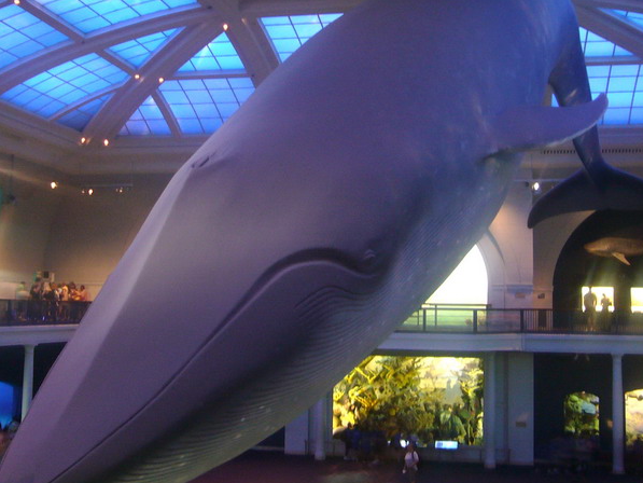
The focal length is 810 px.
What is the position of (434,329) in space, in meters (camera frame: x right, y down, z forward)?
(3.42, 2.65, 24.75)

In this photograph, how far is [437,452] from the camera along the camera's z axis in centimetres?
2629

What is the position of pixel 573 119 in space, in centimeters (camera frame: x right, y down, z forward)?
(107, -52, 345)

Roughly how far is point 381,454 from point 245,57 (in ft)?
42.0

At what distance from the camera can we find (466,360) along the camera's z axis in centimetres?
2602

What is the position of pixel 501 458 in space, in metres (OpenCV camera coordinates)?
(5.64, 6.80, 25.90)

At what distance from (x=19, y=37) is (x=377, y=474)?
51.8 feet

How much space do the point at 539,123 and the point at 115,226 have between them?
30.0 m

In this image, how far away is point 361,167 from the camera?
8.43ft

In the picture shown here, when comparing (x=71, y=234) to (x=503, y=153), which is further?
(x=71, y=234)

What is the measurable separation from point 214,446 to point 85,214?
31507 millimetres

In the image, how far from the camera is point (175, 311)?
7.03 feet

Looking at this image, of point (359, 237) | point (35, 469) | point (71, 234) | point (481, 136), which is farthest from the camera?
point (71, 234)

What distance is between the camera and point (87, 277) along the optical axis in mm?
32549

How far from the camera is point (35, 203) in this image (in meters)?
31.0

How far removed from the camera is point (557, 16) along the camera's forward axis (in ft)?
18.6

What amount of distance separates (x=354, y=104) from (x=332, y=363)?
937 mm

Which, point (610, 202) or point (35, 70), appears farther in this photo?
point (35, 70)

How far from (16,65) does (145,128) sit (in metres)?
7.41

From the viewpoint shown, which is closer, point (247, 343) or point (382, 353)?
point (247, 343)

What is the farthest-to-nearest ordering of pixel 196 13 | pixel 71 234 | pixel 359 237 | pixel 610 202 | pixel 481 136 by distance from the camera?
pixel 71 234, pixel 196 13, pixel 610 202, pixel 481 136, pixel 359 237

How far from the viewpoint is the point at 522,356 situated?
26097 millimetres

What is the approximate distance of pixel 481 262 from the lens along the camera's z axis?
94.0ft
